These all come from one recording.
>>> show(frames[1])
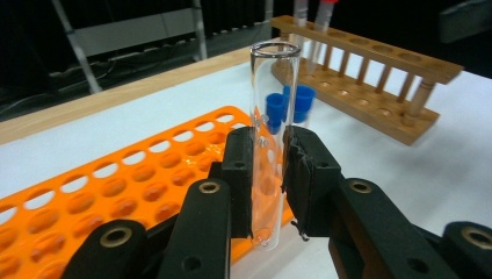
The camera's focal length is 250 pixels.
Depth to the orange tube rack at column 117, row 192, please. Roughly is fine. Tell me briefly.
Around 18 cm.

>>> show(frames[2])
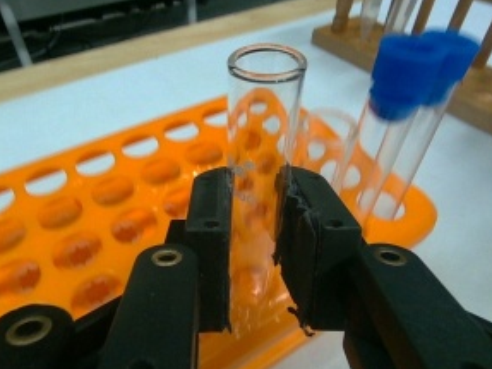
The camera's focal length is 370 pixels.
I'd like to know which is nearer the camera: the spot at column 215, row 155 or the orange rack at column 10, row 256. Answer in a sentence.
It's the orange rack at column 10, row 256.

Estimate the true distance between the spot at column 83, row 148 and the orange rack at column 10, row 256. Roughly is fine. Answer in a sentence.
The distance is about 6 cm.

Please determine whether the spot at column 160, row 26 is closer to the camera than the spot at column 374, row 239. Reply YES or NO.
NO

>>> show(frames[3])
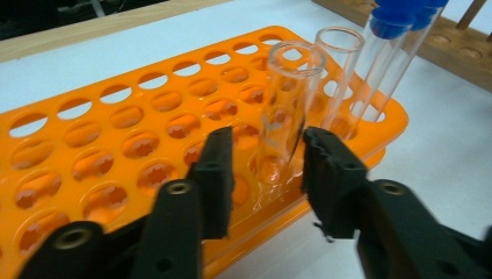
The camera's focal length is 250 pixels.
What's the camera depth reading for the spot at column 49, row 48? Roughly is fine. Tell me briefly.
Looks like 30 cm.

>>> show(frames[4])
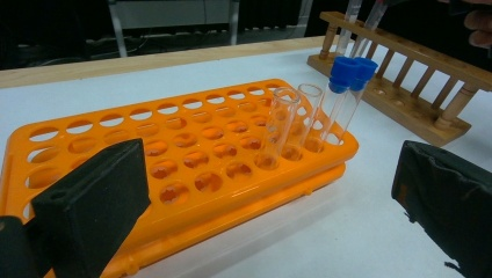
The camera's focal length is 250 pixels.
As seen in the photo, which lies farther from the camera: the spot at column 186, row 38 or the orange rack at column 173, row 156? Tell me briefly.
The spot at column 186, row 38, by depth.

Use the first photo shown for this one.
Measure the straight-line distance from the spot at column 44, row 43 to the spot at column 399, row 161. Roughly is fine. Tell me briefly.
Approximately 209 cm.

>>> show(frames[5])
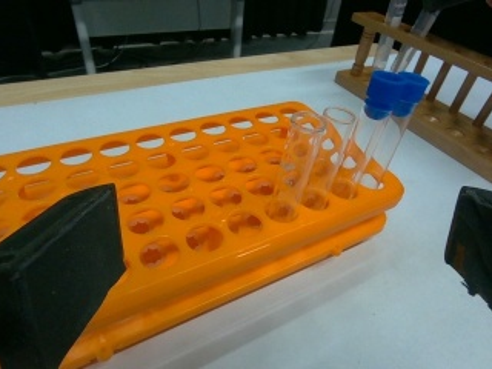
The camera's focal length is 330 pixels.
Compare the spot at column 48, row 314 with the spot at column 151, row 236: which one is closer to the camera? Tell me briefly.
The spot at column 48, row 314, it seems.

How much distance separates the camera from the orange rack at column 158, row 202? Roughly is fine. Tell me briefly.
18 cm, roughly.

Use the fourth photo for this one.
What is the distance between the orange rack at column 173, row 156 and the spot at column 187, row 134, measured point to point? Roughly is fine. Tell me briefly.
About 3 cm.

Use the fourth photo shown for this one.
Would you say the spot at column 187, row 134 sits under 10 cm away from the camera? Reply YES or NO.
NO

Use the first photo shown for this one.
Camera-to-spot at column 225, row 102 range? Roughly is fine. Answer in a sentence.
The spot at column 225, row 102 sits about 36 cm away.

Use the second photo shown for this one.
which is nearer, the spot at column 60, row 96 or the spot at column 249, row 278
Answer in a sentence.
Pretty sure it's the spot at column 249, row 278.

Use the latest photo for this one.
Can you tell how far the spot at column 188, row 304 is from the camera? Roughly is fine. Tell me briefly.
Around 16 cm.

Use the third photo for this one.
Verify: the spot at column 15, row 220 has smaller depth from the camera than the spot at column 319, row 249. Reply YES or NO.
YES

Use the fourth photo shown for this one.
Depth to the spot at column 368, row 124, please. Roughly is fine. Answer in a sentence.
It's about 32 cm away.

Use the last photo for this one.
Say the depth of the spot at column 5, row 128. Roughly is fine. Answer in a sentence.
The camera is 30 cm from the spot at column 5, row 128.

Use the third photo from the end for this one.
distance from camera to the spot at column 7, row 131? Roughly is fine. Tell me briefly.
About 13 cm.

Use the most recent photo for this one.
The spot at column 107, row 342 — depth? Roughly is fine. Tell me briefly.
Close to 15 cm.

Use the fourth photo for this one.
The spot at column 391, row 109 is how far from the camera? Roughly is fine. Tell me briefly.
Looks like 33 cm.

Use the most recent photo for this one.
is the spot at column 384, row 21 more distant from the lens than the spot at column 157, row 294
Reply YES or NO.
YES

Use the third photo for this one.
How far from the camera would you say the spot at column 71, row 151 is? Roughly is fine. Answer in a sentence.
The depth is 12 cm.

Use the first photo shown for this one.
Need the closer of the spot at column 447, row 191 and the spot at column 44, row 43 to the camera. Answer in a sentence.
It's the spot at column 447, row 191.

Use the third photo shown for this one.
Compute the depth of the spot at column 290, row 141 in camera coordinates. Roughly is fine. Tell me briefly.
8 cm or so.

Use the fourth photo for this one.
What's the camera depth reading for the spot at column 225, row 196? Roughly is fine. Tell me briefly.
Somewhere near 16 cm.

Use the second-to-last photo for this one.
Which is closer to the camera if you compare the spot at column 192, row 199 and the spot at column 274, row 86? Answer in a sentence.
The spot at column 192, row 199 is closest.

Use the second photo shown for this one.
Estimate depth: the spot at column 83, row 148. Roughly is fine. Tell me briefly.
Depth: 17 cm.

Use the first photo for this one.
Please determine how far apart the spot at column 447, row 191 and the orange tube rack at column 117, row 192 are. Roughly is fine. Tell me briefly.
29 cm or so.

